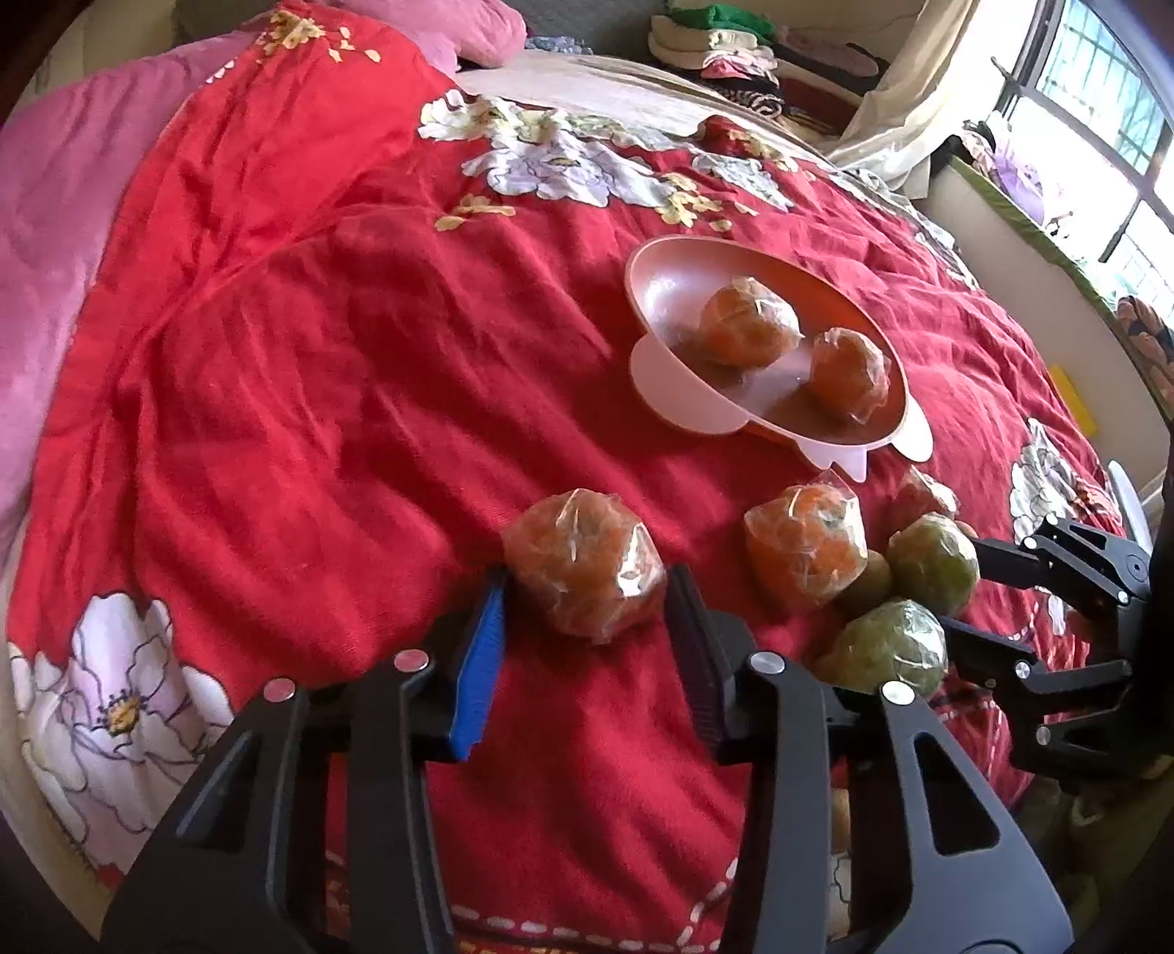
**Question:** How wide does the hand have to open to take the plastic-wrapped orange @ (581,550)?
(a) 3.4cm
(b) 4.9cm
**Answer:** (a)

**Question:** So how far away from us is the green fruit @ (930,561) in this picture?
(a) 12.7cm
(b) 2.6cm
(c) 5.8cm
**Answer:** (a)

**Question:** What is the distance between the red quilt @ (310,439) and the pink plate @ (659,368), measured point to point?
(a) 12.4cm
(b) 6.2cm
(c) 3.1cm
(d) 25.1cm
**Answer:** (a)

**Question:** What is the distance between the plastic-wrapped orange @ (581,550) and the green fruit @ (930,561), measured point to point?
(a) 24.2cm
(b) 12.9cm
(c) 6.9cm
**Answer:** (b)

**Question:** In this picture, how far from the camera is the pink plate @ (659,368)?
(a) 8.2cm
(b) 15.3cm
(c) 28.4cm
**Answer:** (b)

